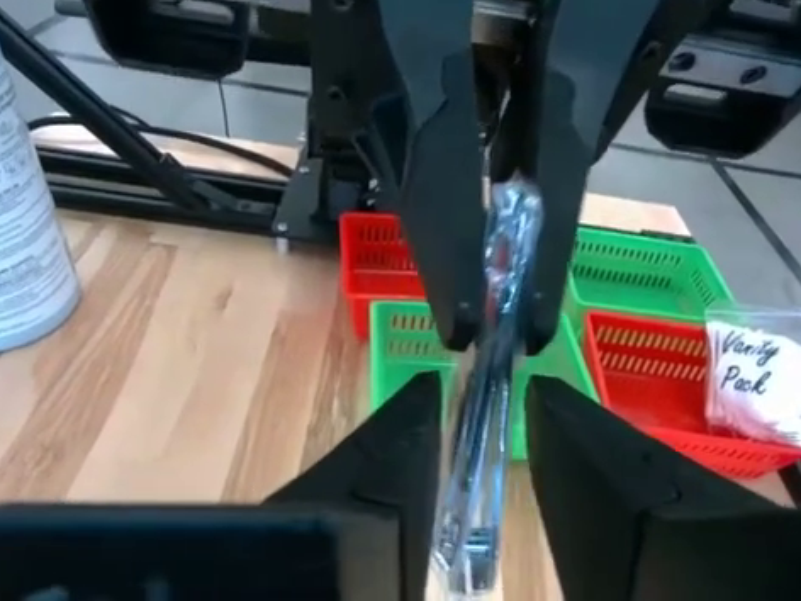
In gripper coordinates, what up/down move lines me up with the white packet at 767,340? down: 11.0 cm
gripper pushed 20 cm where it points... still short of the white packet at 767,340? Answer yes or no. yes
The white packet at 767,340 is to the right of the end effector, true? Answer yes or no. yes
